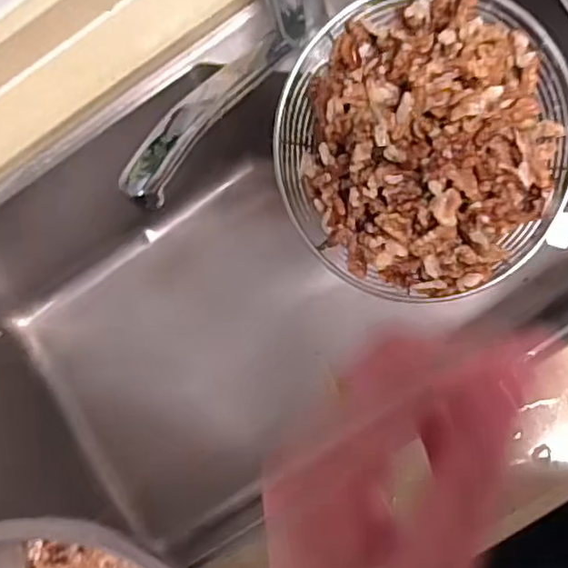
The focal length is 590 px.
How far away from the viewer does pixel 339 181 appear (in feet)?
1.066

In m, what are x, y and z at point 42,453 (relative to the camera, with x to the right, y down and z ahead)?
(-0.265, 0.196, 0.670)

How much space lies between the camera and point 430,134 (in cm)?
29.3

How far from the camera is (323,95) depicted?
313mm

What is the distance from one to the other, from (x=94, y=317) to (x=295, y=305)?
0.269m

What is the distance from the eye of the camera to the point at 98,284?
0.825 metres

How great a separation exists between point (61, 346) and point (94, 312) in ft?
0.205

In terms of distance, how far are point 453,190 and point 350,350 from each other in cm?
52.2

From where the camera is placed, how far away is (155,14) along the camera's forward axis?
630mm

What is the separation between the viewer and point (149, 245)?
82.6 cm

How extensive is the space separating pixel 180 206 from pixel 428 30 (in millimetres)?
553

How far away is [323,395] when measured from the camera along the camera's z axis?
81.1 cm

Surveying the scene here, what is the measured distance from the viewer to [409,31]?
12.25 inches

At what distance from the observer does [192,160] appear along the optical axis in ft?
2.632

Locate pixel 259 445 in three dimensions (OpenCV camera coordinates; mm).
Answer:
(-31, 233, 816)

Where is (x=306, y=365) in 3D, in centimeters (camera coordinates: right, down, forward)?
(3.6, 12.1, 81.9)

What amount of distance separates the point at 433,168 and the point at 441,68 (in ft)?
0.164
